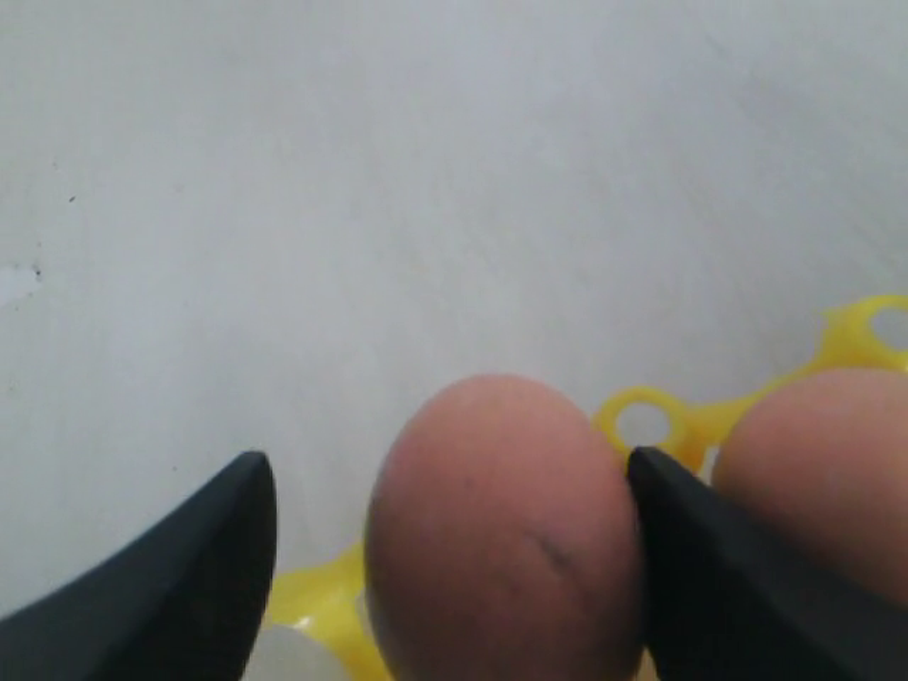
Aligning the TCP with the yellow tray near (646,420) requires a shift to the right.
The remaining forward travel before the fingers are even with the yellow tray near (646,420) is 5 centimetres.
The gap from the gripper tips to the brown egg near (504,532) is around 3 centimetres.
